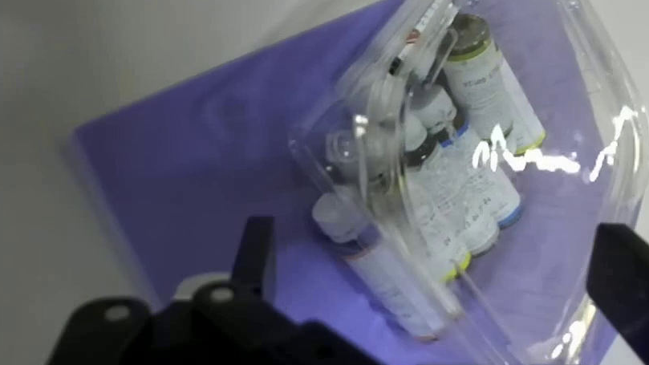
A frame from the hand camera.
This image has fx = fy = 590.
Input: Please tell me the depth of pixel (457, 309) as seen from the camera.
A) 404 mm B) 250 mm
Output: B
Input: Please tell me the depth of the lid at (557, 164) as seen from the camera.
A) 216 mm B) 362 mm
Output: B
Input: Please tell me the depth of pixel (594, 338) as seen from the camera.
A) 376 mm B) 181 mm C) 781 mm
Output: A
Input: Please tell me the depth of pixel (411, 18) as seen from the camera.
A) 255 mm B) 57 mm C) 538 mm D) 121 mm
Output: A
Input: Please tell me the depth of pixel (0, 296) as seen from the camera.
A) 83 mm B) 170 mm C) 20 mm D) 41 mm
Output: B
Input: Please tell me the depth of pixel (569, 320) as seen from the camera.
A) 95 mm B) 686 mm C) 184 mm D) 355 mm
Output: D
